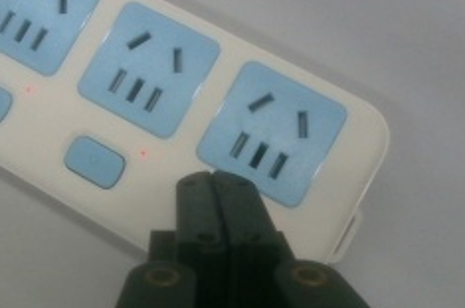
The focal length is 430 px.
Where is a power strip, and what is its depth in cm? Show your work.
Pixel: (105, 93)
Edge pixels: (71, 205), (173, 6)
Size in the image = sqrt((173 - 71)^2 + (205 - 6)^2) = 224 px
Physical size: about 6.9 cm
Depth = focal length * physical size / size in the image = 430 * 6.9 / 224 = 13.2 cm
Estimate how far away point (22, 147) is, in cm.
13.3
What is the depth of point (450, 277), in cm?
14.5
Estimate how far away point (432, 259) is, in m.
0.146
